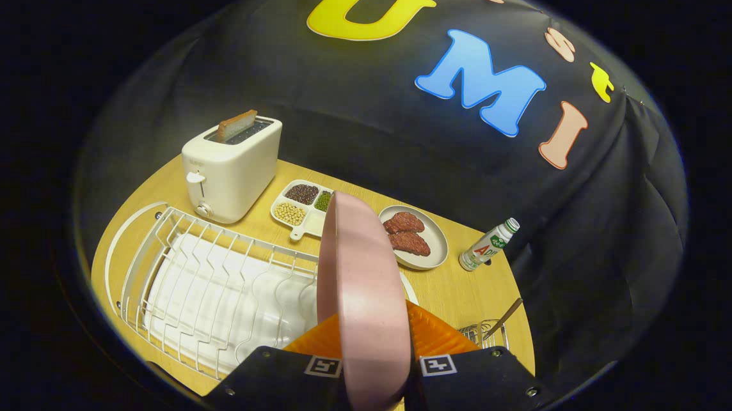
**Question:** Is the surface at (x=359, y=169) less than 400 mm away from where the picture was taken? Answer yes or no.
**Answer:** no

**Question:** Which has the larger depth value, the spoon near (x=504, y=319) or the surface at (x=450, y=144)?
**Answer:** the surface at (x=450, y=144)

**Question:** Is the surface at (x=310, y=197) more remote from the camera than the surface at (x=382, y=173)? Answer yes or no.
**Answer:** no

**Question:** Along the viewing direction, how far away is the surface at (x=281, y=162)?
**Answer:** 582 mm

**Question:** Find the distance between the spoon near (x=504, y=319) and the surface at (x=301, y=172).
**Answer:** 625 mm

**Question:** Distance of the surface at (x=301, y=172) from the lens?
**Answer:** 571 mm

**Question:** For this image, determine the depth of the surface at (x=505, y=195).
**Answer:** 628 mm

